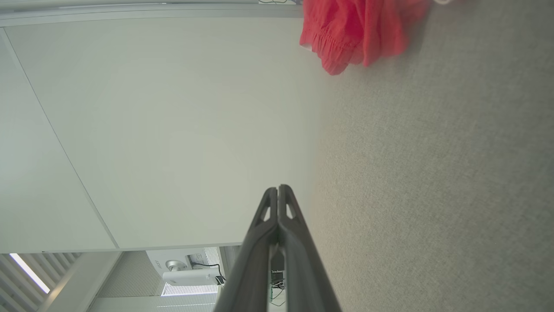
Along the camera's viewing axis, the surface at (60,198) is 0.873 metres out.
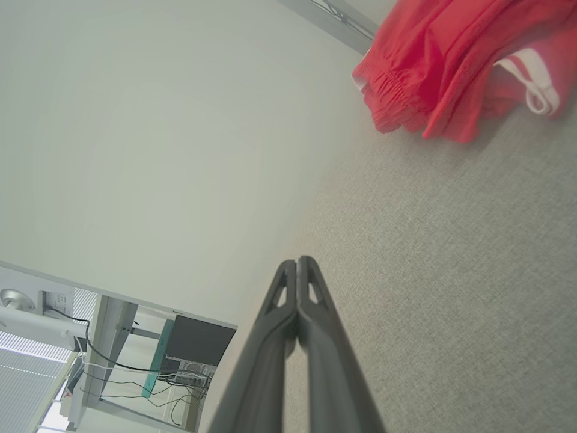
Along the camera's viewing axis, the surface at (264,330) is 0.073 metres out.
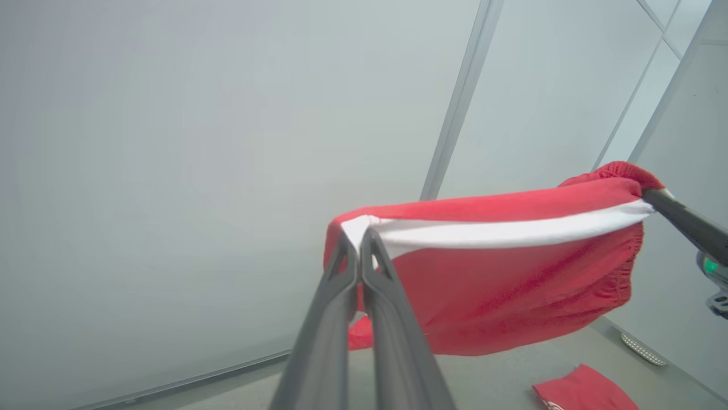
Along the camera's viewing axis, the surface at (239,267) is 0.432 metres out.
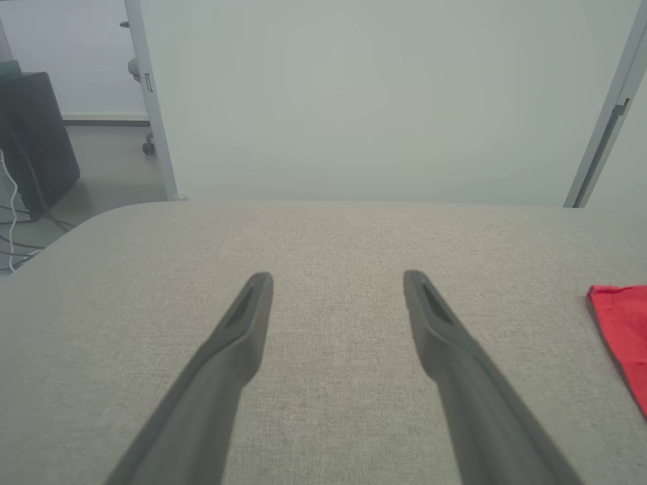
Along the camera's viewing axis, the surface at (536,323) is 0.259 metres out.
